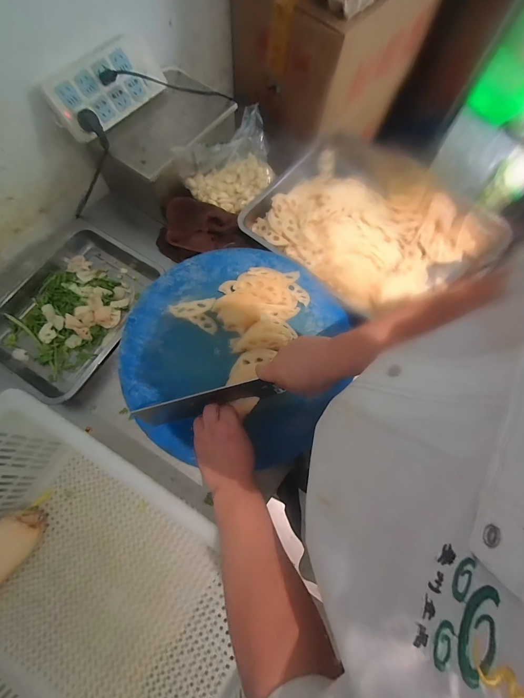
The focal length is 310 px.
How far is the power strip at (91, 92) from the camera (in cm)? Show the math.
Opposite edges: (57, 116), (152, 56)
Real span: about 21.6 cm
Span in the image = sqrt((152 - 57)^2 + (116 - 56)^2) = 112 px
Distance from the camera = focal length * real span / span in the image = 310 * 21.6 / 112 = 59.8 cm
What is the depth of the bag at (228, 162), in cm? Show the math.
Opposite edges: (184, 186), (265, 139)
Real span: about 20.3 cm
Span in the image = sqrt((265 - 184)^2 + (186 - 139)^2) = 94 px
Distance from the camera = focal length * real span / span in the image = 310 * 20.3 / 94 = 66.9 cm
